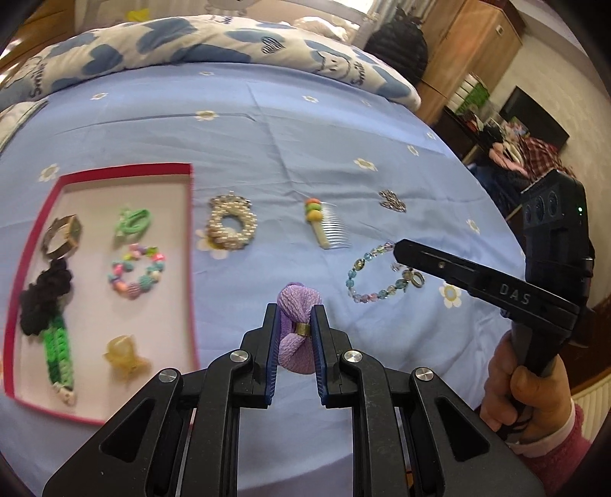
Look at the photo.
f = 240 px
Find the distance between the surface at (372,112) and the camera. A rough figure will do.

710 mm

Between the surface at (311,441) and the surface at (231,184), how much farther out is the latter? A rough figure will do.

153 mm

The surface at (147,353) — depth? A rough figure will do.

157 mm

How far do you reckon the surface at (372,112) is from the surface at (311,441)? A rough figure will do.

904 mm

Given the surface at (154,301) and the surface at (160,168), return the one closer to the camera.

the surface at (154,301)

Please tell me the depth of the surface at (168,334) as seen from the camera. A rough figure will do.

174 mm

